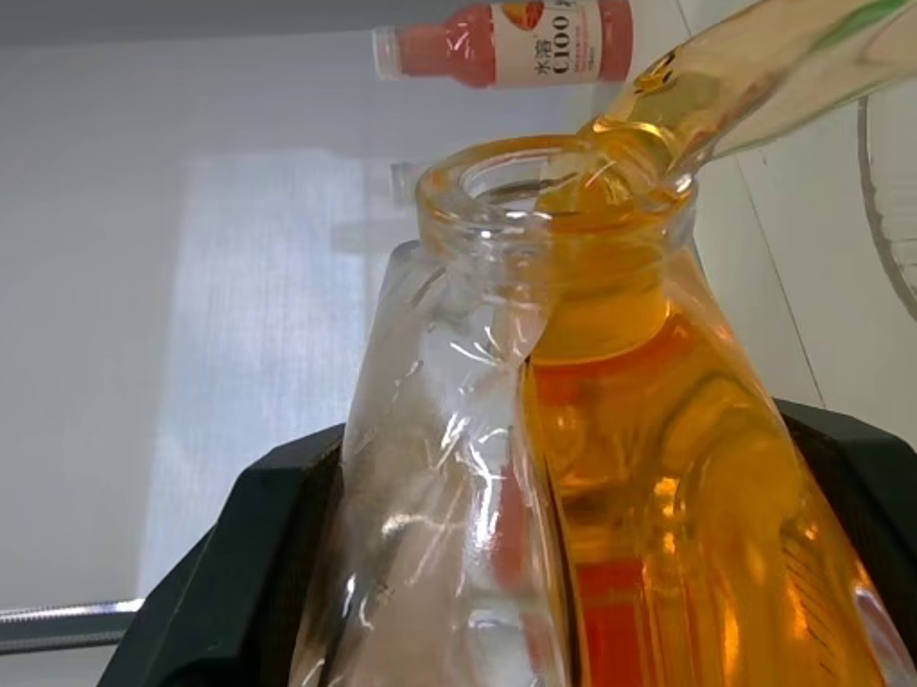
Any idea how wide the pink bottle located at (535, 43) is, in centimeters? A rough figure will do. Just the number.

6

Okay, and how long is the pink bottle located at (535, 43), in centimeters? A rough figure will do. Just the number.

19

